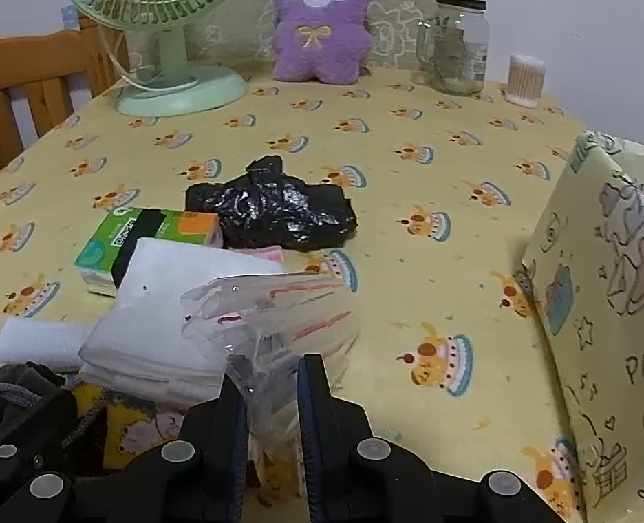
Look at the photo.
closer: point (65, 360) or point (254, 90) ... point (65, 360)
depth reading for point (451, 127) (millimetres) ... 429
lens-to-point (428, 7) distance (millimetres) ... 560
